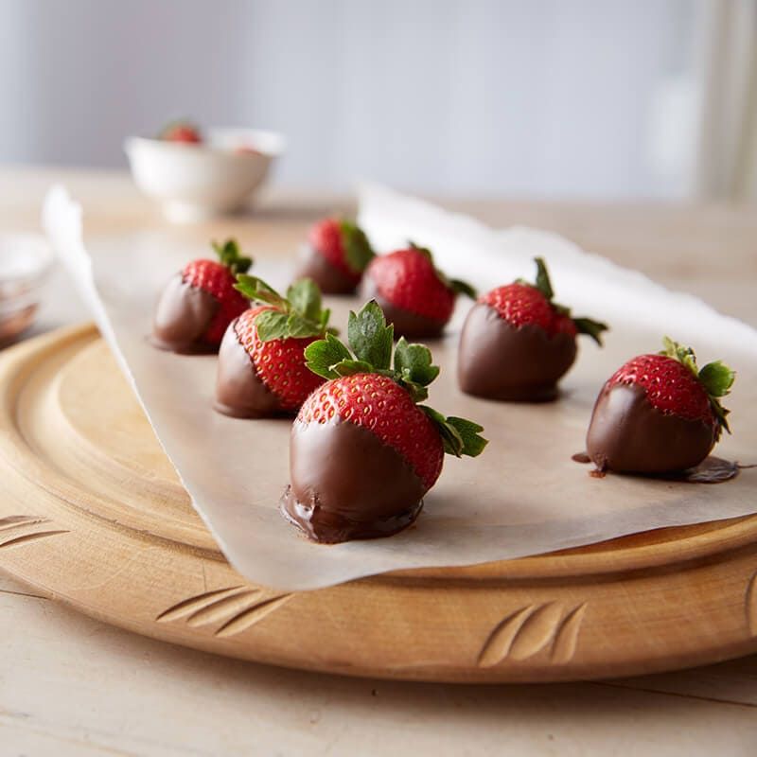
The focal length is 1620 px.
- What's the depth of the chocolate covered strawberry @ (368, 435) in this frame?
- 0.395 m
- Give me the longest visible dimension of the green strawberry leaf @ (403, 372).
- 0.048 m
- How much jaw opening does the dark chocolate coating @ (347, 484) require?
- 0.034 m
